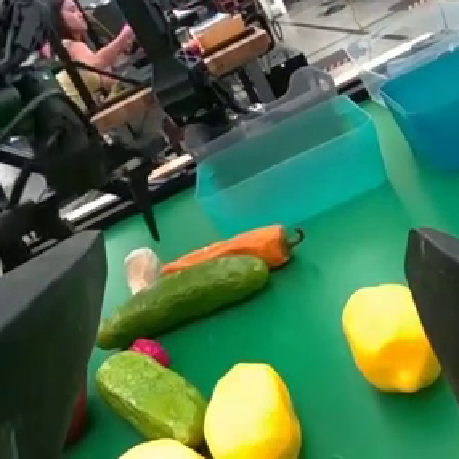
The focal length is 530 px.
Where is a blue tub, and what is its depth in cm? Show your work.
Location: (299, 169)
Edges: (206, 211), (375, 132)
Span in pixels = √((375 - 206)² + (211 - 132)²) = 187 px
Physical span ≈ 18.9 cm
Depth = focal length × physical span / span in pixels = 530 × 18.9 / 187 = 53.6 cm
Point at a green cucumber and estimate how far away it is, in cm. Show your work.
Location: (217, 283)
Edges: (169, 274), (188, 320)
Span in pixels = √((188 - 169)² + (320 - 274)²) = 50 px
Physical span ≈ 4.3 cm
Depth = focal length × physical span / span in pixels = 530 × 4.3 / 50 = 45.6 cm
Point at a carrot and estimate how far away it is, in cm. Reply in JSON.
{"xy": [262, 243], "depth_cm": 48.6}
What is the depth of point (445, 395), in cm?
30.3
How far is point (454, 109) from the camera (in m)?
0.470
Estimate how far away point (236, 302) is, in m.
0.480
